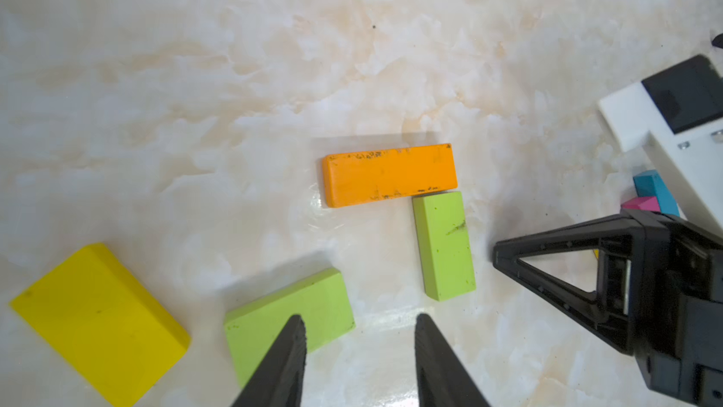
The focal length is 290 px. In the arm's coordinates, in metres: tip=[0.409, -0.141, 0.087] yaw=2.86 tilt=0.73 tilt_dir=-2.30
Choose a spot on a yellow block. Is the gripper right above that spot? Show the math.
Yellow block: pixel (100, 326)
Where the gripper would land: (321, 292)
Offset right in the picture: about -0.092 m
Offset up in the picture: about -0.007 m
Picture right, in the arm's axes = (cos(yaw), sin(yaw)) = (cos(2.86), sin(2.86)) = (-0.961, 0.278)
Picture up, in the arm's axes = (-sin(yaw), cos(yaw)) = (-0.278, -0.961)
Move = offset right * picture right + offset up * picture up = -0.092 * (-0.961, 0.278) + (-0.007) * (-0.278, -0.961) = (0.090, -0.019) m
Target = tip + move = (0.409, -0.141) + (0.090, -0.019) = (0.499, -0.160) m
Length of the move = sqrt(0.090^2 + (-0.019)^2) = 0.092 m
Lined up (within 0.02 m)? 0.092 >= 0.02, so no
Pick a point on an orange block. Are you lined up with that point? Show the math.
Orange block: pixel (387, 174)
Where the gripper would land: (321, 292)
Offset right in the picture: about 0.039 m
Offset up in the picture: about 0.060 m
Picture right, in the arm's axes = (cos(yaw), sin(yaw)) = (cos(2.86), sin(2.86)) = (-0.961, 0.278)
Picture up, in the arm's axes = (-sin(yaw), cos(yaw)) = (-0.278, -0.961)
Move = offset right * picture right + offset up * picture up = 0.039 * (-0.961, 0.278) + 0.060 * (-0.278, -0.961) = (-0.054, -0.047) m
Target = tip + move = (0.409, -0.141) + (-0.054, -0.047) = (0.355, -0.188) m
Length of the move = sqrt((-0.054)^2 + (-0.047)^2) = 0.072 m
Lined up (within 0.02 m)? 0.072 >= 0.02, so no
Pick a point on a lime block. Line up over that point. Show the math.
Lime block: pixel (445, 246)
Where the gripper would land: (321, 292)
Offset right in the picture: about 0.078 m
Offset up in the picture: about 0.019 m
Picture right, in the arm's axes = (cos(yaw), sin(yaw)) = (cos(2.86), sin(2.86)) = (-0.961, 0.278)
Picture up, in the arm's axes = (-sin(yaw), cos(yaw)) = (-0.278, -0.961)
Move = offset right * picture right + offset up * picture up = 0.078 * (-0.961, 0.278) + 0.019 * (-0.278, -0.961) = (-0.080, 0.003) m
Target = tip + move = (0.409, -0.141) + (-0.080, 0.003) = (0.329, -0.138) m
Length of the move = sqrt((-0.080)^2 + 0.003^2) = 0.080 m
Lined up to begin with (within 0.02 m)? 0.080 >= 0.02, so no
